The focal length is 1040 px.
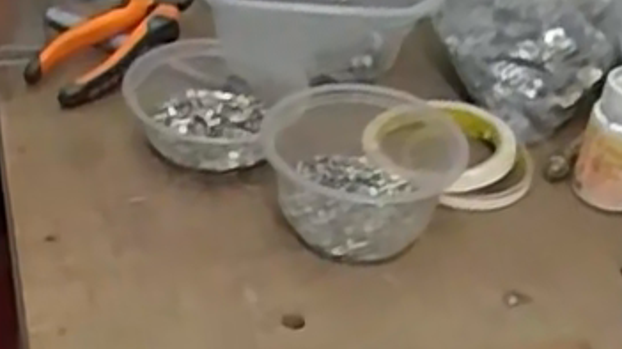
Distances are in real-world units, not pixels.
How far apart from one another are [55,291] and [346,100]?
209mm

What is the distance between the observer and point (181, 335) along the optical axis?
544mm

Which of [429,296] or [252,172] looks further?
[252,172]

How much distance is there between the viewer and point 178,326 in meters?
0.548

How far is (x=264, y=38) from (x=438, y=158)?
6.05 inches

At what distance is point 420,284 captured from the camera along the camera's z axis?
590mm

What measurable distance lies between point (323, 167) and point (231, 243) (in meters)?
0.081

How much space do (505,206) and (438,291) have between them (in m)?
0.098

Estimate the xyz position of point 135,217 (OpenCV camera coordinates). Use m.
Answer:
(-0.104, 0.025, 0.613)

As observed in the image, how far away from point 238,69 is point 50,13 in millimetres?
151

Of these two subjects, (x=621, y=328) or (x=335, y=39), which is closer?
(x=621, y=328)

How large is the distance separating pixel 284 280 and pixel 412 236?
80 millimetres

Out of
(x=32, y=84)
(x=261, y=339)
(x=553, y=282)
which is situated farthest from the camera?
(x=32, y=84)

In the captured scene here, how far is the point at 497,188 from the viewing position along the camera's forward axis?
656 millimetres

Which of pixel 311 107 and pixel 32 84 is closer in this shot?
pixel 311 107

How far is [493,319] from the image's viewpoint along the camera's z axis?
1.894ft

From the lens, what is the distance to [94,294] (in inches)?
21.94

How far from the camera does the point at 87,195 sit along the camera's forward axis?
63.7cm

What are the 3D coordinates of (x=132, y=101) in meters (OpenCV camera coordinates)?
(-0.113, -0.046, 0.652)

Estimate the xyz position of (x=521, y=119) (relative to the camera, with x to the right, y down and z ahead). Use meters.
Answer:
(0.142, -0.037, 0.712)

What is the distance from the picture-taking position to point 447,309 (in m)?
0.576

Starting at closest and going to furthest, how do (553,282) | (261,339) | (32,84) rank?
1. (261,339)
2. (553,282)
3. (32,84)

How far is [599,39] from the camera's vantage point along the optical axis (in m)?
0.707
